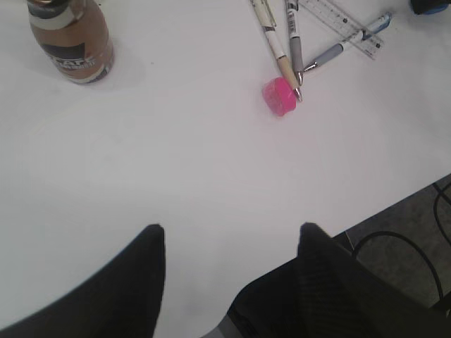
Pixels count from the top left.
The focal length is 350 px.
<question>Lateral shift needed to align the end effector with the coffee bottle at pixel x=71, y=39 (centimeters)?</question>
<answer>The left/right displacement of the coffee bottle at pixel x=71, y=39 relative to the tool tip is 12.1 centimeters to the left.</answer>
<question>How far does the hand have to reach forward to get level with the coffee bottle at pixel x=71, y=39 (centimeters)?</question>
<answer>Along where the gripper points, the separation between its tips and the coffee bottle at pixel x=71, y=39 is 17.8 centimeters.</answer>
